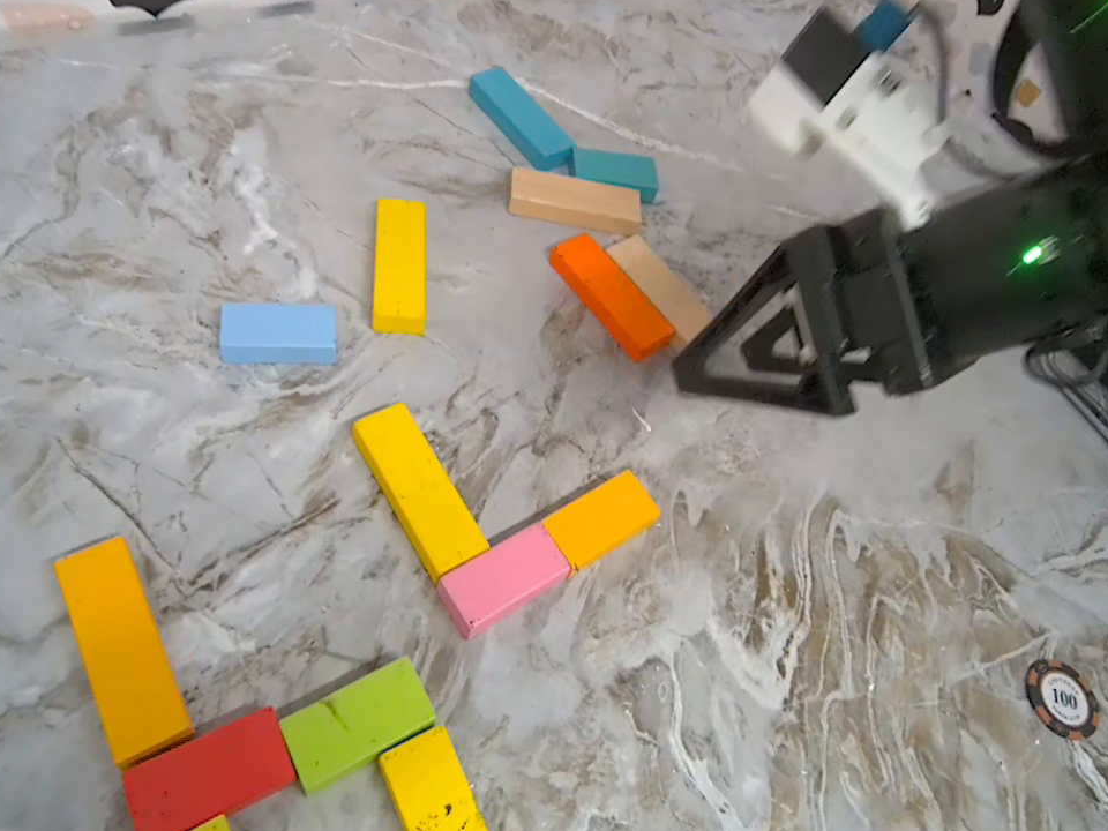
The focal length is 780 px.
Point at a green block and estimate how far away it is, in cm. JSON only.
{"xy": [374, 712], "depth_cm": 33.1}
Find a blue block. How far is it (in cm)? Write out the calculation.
Position in the image: (521, 120)
Opposite edges: (478, 75), (566, 166)
Span in the image = √((566 - 478)² + (166 - 75)²) = 127 px
Real span ≈ 9.2 cm
Distance = focal length × real span / span in the image = 780 × 9.2 / 127 = 56.5 cm
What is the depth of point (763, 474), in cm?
44.9
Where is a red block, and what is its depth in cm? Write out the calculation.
Position in the image: (206, 779)
Opposite edges: (189, 739), (224, 815)
Span in the image = √((224 - 189)² + (815 - 739)²) = 84 px
Real span ≈ 3.1 cm
Distance = focal length × real span / span in the image = 780 × 3.1 / 84 = 28.8 cm
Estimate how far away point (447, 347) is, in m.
0.45
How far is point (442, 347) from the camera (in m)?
0.45
